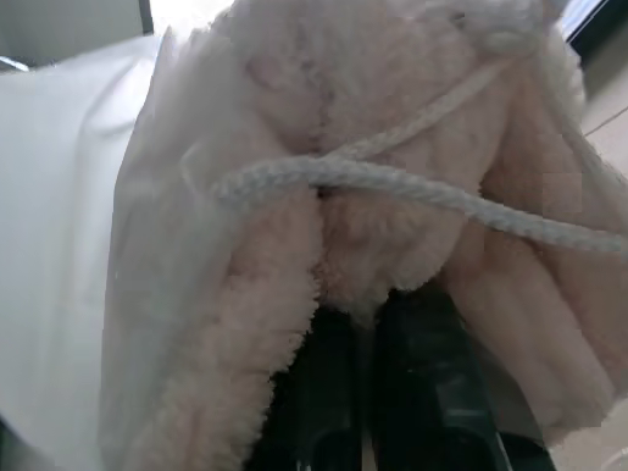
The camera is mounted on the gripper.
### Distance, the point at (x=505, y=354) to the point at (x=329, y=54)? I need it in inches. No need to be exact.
2 in

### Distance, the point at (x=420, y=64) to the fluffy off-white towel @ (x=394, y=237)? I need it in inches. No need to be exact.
1 in

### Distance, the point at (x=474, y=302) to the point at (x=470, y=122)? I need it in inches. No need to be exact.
1 in

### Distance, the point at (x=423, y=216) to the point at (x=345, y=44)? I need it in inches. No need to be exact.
1 in

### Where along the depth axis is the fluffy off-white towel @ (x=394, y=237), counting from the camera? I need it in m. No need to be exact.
0.07 m

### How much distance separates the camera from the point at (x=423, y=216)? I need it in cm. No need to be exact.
7 cm

